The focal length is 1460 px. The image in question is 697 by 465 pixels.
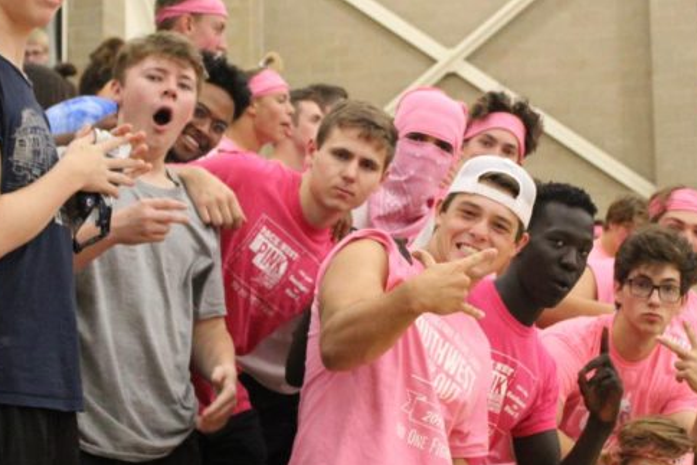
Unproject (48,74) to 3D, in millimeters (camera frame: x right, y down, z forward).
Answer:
(-919, -486, 4551)

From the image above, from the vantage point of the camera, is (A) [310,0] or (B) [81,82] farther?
(A) [310,0]

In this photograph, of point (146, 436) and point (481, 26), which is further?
point (481, 26)

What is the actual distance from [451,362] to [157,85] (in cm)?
103

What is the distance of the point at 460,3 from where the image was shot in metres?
17.6

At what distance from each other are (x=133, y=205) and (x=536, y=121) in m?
2.00

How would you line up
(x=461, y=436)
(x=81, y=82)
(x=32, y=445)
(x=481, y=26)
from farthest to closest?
(x=481, y=26), (x=81, y=82), (x=461, y=436), (x=32, y=445)

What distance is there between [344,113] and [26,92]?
91 cm

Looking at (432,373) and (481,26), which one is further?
(481,26)

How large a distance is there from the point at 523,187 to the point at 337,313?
2.53 feet

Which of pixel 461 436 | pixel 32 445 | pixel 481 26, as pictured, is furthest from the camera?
pixel 481 26

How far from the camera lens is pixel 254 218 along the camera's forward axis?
4.13 metres

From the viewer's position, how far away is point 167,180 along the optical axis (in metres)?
3.87

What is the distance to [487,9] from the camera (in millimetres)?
17474

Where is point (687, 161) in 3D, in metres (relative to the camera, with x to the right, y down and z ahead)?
(3.84, -0.80, 16.34)

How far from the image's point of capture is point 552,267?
3961 millimetres

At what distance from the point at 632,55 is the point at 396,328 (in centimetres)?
1448

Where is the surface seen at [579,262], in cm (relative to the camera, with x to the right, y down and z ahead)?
(64, 8, 400)

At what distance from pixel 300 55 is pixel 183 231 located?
1444cm

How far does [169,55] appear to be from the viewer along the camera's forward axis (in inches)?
147

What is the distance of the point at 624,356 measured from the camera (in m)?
4.72

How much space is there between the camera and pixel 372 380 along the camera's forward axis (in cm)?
320

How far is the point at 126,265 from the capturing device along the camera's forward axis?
363 cm
